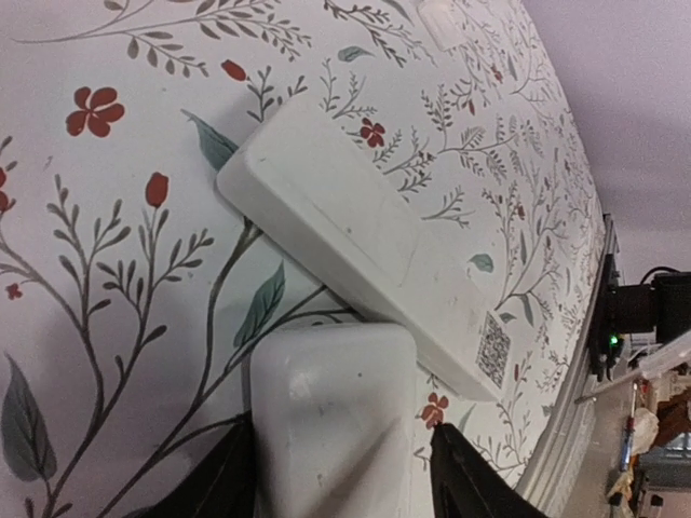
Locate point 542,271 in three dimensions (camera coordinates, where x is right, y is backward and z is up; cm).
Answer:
(15.0, -24.9, -1.3)

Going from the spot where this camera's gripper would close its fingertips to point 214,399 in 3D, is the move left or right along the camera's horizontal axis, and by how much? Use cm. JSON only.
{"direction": "left", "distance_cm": 3.6}

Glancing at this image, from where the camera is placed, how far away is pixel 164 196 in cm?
9.1

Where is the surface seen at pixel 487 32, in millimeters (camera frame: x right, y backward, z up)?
(125, -262, 191)

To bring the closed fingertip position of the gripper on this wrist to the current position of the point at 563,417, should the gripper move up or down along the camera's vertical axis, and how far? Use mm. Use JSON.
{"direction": "down", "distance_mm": 92}

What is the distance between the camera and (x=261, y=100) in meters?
0.114

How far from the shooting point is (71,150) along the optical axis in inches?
2.94

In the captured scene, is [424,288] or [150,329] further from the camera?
[424,288]

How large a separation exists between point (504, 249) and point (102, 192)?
206 mm

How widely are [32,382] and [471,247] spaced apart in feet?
0.617

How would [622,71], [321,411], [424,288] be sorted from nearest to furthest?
[321,411]
[424,288]
[622,71]

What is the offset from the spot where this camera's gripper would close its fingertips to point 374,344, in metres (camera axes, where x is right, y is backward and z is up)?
(0.009, -0.012, 0.025)

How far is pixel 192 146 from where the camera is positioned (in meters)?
0.097

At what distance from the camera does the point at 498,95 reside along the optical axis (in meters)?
0.244

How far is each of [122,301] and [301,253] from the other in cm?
5.2

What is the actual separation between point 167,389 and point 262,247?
49 millimetres

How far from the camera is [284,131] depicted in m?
0.093

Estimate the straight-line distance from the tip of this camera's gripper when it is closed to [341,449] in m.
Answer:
0.004

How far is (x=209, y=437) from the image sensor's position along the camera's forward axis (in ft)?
0.293

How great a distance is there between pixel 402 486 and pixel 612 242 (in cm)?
58.2

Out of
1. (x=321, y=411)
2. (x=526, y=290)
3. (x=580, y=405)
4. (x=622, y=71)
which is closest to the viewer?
(x=321, y=411)

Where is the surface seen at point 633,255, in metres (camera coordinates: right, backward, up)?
(0.536, -0.535, -0.001)

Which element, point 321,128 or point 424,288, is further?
point 424,288

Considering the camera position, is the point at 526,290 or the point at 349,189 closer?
the point at 349,189

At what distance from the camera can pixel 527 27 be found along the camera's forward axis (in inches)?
14.54

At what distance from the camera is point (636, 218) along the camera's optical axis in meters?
0.489

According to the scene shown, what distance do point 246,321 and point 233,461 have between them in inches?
1.59
